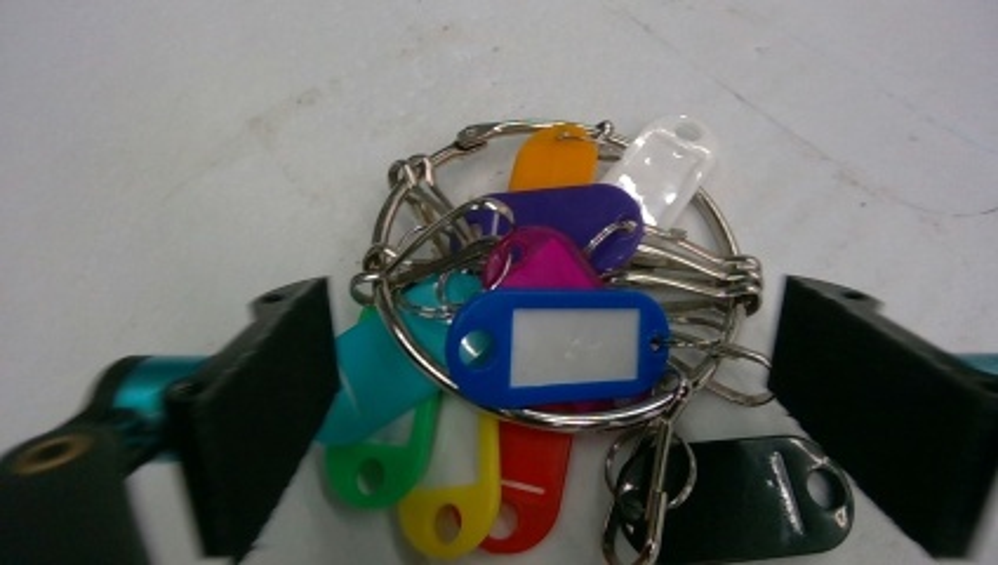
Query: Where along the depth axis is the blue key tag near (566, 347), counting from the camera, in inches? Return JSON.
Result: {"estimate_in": 3.8}
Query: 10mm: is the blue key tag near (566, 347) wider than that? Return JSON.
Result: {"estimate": true}
